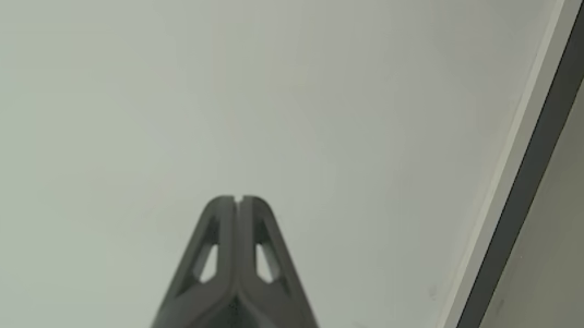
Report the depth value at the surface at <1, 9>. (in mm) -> Depth: 564 millimeters.
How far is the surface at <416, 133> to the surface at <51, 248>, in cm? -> Approximately 52.3 centimeters.
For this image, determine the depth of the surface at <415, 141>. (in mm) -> Looks like 727 millimeters.
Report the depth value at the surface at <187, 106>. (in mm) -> Its depth is about 652 millimeters.
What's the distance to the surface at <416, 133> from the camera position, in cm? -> Its depth is about 72.0 centimeters.
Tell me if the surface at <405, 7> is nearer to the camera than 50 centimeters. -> no
